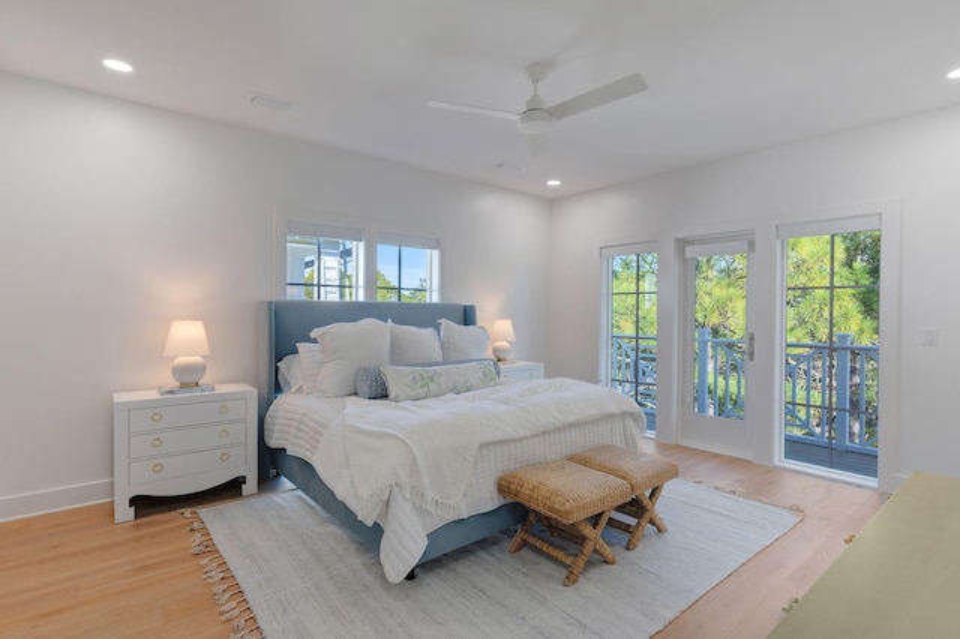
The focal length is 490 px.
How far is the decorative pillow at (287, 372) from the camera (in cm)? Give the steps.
Endpoints: (286, 355), (292, 392)
Real span ~ 28.6 cm
Apparent span = sqrt((292 - 286)**2 + (392 - 355)**2) = 37 px
Depth = focal length * real span / apparent span = 490 * 28.6 / 37 = 378.8 cm
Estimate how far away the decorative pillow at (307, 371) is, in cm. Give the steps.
Endpoints: (307, 342), (313, 394)
Real span ~ 37.2 cm
Apparent span = sqrt((313 - 307)**2 + (394 - 342)**2) = 52 px
Depth = focal length * real span / apparent span = 490 * 37.2 / 52 = 350.5 cm
